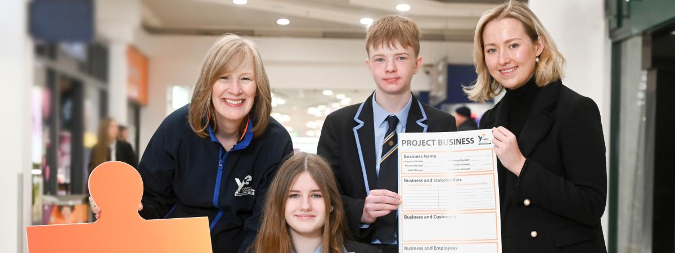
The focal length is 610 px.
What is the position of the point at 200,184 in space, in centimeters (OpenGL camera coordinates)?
(-47, -20, -210)

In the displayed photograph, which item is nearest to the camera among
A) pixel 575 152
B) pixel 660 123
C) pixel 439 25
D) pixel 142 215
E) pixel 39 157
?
pixel 575 152

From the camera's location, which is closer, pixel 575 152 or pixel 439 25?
pixel 575 152

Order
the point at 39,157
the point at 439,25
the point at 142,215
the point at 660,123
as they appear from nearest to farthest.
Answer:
the point at 142,215 < the point at 660,123 < the point at 39,157 < the point at 439,25

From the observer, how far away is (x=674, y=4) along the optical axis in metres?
3.70

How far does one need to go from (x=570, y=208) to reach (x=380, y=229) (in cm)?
68

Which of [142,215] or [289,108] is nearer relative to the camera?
[142,215]

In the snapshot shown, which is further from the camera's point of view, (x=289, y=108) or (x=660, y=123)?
(x=289, y=108)

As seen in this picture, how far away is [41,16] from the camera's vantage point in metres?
6.46

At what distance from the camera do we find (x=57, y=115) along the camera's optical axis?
6566 mm

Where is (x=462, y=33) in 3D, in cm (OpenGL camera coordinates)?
(169, 126, -820)

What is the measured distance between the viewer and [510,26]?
1.82 meters

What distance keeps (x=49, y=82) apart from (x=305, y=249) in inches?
203

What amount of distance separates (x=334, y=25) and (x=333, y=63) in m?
0.61

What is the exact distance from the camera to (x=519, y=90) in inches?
72.5

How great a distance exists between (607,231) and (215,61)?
3712 millimetres

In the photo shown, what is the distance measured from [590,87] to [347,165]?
325 centimetres

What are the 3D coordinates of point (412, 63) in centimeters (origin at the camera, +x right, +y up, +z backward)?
(27, 22, -215)

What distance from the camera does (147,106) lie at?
729cm

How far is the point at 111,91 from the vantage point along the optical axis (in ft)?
23.2

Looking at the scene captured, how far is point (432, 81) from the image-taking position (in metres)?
8.50

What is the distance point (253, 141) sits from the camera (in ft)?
7.13

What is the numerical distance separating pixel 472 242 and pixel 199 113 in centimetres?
100
